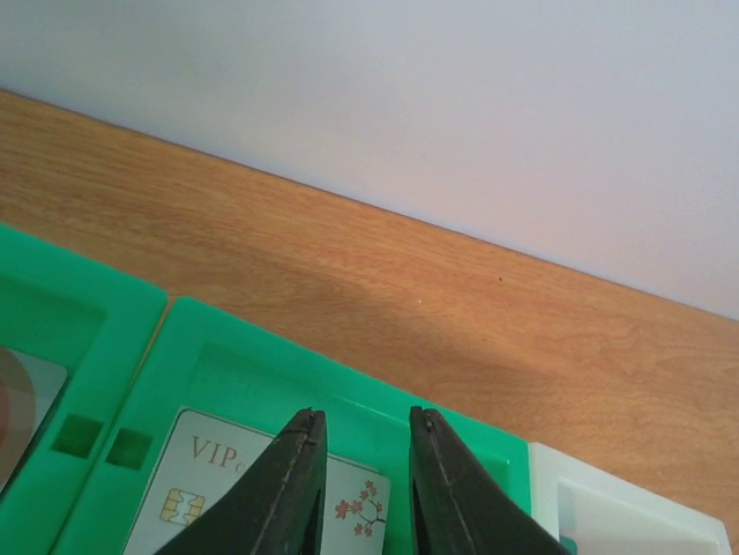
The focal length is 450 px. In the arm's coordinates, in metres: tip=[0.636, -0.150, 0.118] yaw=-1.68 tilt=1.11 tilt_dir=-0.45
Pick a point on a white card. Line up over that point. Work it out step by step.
White card: pixel (209, 451)
Spot straight below the gripper: (219, 482)
Gap right in the image: about -0.013 m
Gap up in the image: about 0.006 m
Image right, in the arm's axes = (cos(yaw), sin(yaw)) = (cos(-1.68), sin(-1.68)) = (-0.109, -0.994)
Image up, in the arm's axes = (-sin(yaw), cos(yaw)) = (0.994, -0.109)
Move = gap right * image right + gap up * image up = -0.013 * (-0.109, -0.994) + 0.006 * (0.994, -0.109) = (0.007, 0.012) m
New position = tip + move = (0.636, -0.150) + (0.007, 0.012) = (0.643, -0.138) m
Length of the move = sqrt(0.007^2 + 0.012^2) = 0.014 m
Lined up already (within 0.02 m)? 0.014 < 0.02, so yes
